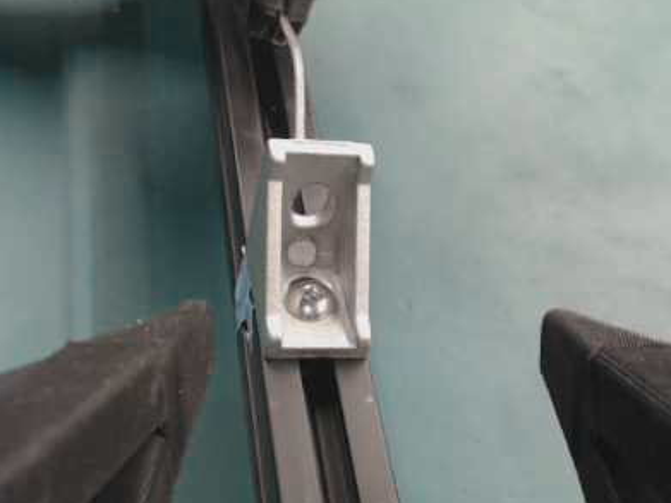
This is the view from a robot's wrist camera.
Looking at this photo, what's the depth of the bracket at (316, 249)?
The camera is 20.0 cm from the bracket at (316, 249).
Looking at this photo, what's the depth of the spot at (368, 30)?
The camera is 34.5 cm from the spot at (368, 30).
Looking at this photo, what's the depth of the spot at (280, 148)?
The camera is 18.8 cm from the spot at (280, 148).
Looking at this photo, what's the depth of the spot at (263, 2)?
The camera is 24.5 cm from the spot at (263, 2).
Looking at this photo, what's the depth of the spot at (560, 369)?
The camera is 15.3 cm from the spot at (560, 369).
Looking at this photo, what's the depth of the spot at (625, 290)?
The camera is 27.5 cm from the spot at (625, 290).
